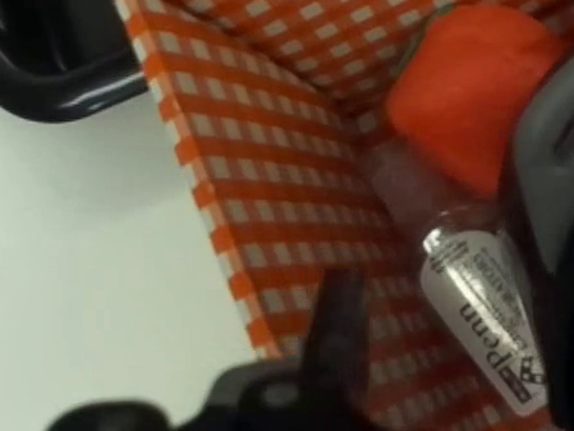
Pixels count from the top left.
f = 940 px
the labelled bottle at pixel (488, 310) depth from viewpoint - 0.24 meters
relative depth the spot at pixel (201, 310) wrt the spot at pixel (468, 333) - 0.07 meters
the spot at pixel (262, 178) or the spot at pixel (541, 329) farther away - the spot at pixel (262, 178)
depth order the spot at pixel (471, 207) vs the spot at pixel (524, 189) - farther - the spot at pixel (471, 207)
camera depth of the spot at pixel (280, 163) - 0.23 meters
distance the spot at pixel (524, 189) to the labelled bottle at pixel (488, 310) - 0.09 meters
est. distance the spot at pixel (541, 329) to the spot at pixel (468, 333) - 0.09 meters
